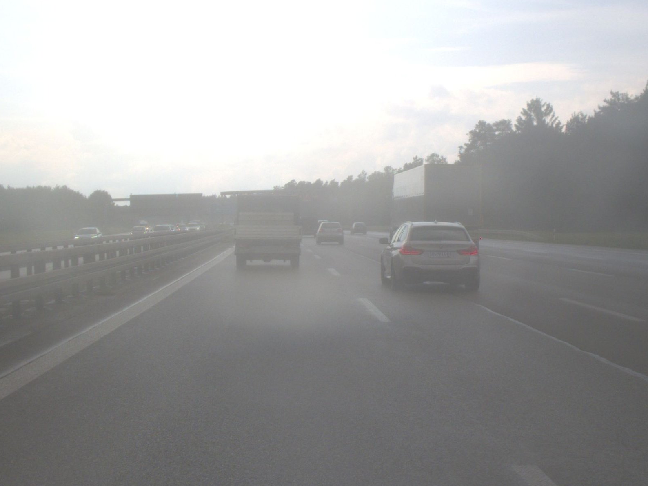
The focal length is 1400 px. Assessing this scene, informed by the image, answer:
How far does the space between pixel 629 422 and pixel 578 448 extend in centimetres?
130

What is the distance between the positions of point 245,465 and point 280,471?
0.32 meters

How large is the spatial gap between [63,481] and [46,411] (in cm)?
318

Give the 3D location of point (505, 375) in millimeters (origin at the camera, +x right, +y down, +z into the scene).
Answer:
(1790, 1296, 13844)

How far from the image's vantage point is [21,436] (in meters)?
9.90

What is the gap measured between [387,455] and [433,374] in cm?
478

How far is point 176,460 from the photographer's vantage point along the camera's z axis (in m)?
8.99

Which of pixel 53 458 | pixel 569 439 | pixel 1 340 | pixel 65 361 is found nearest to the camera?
pixel 53 458

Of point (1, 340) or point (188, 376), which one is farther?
point (1, 340)

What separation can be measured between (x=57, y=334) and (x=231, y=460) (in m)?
9.68

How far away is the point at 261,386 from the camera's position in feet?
42.2

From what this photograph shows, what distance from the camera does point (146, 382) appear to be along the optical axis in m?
12.9

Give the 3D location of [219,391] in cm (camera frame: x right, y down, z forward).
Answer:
(-92, 130, 1230)

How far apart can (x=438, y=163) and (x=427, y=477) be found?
5282cm

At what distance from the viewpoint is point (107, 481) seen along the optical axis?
8020mm

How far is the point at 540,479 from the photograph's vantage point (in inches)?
323

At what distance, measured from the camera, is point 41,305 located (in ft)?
80.0

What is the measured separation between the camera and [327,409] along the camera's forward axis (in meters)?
11.3

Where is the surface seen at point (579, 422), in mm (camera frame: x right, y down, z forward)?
(1955, 1366, 10732)

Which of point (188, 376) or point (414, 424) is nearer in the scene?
point (414, 424)

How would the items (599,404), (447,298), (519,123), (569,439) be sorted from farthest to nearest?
(519,123)
(447,298)
(599,404)
(569,439)

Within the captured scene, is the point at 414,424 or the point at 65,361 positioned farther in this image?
the point at 65,361

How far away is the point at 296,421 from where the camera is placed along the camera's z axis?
10382mm
